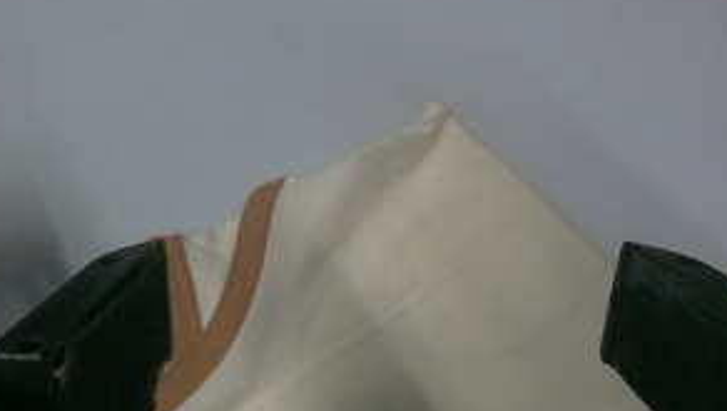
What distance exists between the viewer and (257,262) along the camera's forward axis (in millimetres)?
182

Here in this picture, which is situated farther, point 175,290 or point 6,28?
point 6,28

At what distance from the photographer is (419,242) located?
180 millimetres

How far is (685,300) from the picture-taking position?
0.078 meters

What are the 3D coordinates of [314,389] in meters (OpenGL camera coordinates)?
(-0.015, -0.055, -0.157)

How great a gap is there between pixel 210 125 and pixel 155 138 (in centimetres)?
2.3

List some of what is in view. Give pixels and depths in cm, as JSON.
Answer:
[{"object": "cream fabric", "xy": [404, 364], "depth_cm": 15.9}, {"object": "tan strip", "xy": [235, 280], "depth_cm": 17.9}]

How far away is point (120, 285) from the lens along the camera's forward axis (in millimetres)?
76

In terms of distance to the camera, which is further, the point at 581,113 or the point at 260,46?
the point at 260,46

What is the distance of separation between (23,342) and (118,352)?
0.014 meters

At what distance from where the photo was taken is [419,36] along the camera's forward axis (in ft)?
0.767

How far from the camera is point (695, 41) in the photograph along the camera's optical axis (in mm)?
216

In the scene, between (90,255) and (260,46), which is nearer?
(90,255)

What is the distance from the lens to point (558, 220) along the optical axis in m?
0.180

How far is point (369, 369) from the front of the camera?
6.26 inches

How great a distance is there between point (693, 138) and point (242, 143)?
6.34 inches

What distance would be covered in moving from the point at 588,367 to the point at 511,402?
0.080 ft

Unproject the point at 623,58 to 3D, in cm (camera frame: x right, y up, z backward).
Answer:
(9.9, 5.6, -21.5)
